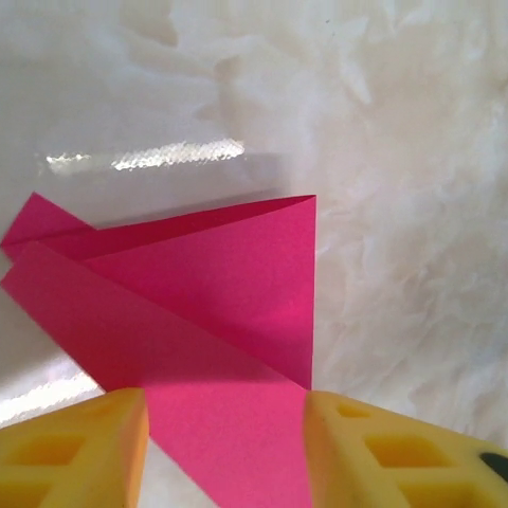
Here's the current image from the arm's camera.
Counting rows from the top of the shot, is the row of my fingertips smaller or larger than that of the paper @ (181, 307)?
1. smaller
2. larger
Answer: 2
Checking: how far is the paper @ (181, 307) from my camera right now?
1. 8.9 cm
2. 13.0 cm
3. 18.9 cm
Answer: 1
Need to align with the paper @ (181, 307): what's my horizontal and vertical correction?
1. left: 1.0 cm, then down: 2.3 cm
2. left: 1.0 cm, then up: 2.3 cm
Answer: 2
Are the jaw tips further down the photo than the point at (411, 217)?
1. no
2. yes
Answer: 2
